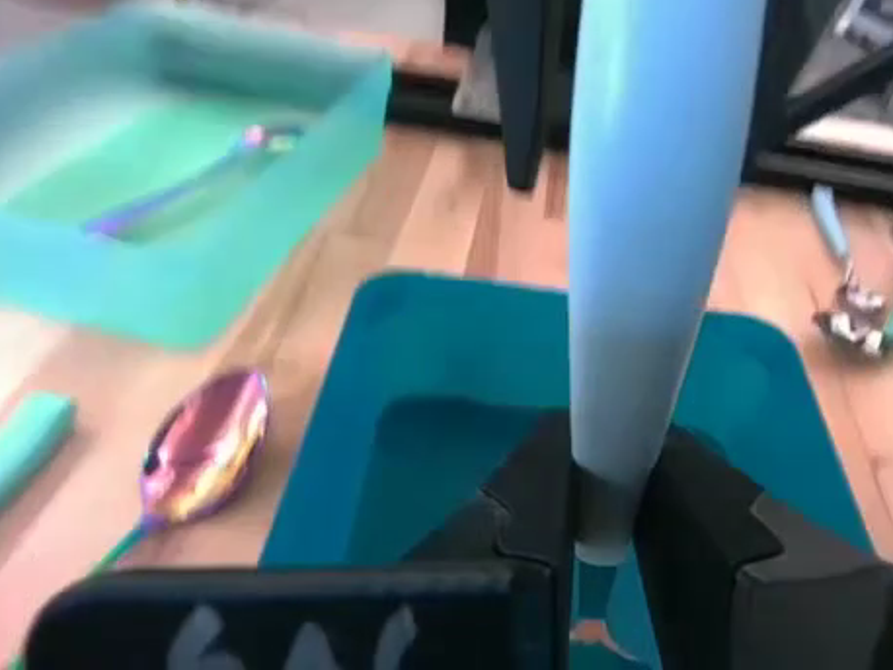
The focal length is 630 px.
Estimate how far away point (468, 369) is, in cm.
29.3
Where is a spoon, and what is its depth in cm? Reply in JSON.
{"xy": [211, 433], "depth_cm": 24.3}
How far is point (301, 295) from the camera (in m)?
0.341
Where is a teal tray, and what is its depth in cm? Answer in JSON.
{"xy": [77, 125], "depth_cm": 40.5}
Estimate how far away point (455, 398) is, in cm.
30.3
